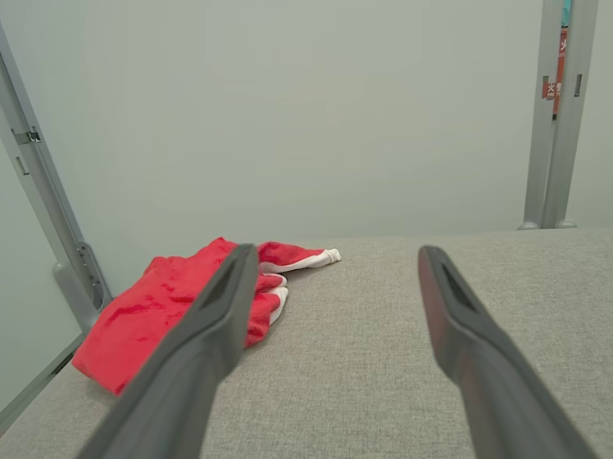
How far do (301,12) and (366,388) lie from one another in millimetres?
624

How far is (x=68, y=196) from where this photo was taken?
3.015ft

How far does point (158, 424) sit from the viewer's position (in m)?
0.062

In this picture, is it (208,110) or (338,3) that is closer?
(338,3)

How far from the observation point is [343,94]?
0.720 meters

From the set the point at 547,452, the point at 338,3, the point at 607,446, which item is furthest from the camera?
the point at 338,3

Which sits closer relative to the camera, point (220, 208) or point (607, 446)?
point (607, 446)

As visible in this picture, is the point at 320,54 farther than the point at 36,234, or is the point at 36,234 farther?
the point at 36,234

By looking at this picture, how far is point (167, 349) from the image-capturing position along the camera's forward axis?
7.4 cm

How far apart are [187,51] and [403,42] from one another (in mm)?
383

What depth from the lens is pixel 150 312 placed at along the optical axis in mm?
338

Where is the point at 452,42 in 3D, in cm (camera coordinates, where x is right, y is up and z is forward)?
(24.2, 30.7, 65.3)

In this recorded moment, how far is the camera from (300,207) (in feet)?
2.718

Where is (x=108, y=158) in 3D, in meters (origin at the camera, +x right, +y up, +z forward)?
(-0.412, 0.148, 0.860)

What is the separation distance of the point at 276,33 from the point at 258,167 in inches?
9.66

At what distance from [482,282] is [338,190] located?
0.463m

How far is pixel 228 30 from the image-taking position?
0.710m

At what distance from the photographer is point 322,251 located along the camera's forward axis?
44.9 cm

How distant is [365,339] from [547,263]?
8.02 inches

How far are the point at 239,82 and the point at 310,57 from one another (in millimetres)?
137

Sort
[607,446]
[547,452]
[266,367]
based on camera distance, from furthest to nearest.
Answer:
[266,367], [607,446], [547,452]

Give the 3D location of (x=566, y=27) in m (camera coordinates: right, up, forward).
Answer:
(0.414, 0.323, 0.615)

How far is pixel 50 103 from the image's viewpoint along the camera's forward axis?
0.827 meters
